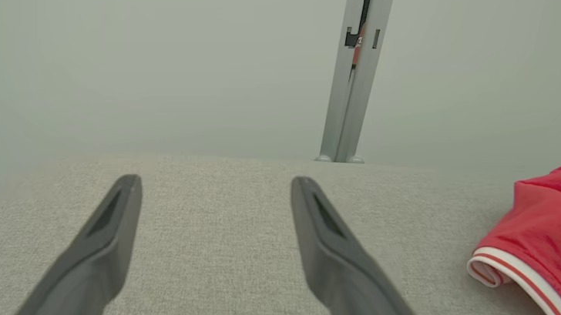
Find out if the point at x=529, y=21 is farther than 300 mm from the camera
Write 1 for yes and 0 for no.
1
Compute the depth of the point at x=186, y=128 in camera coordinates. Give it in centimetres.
77.3
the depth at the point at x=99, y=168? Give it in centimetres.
43.2
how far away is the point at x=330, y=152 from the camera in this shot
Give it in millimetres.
842
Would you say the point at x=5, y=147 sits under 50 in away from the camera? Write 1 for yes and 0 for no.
1
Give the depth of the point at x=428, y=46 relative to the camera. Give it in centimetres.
76.9
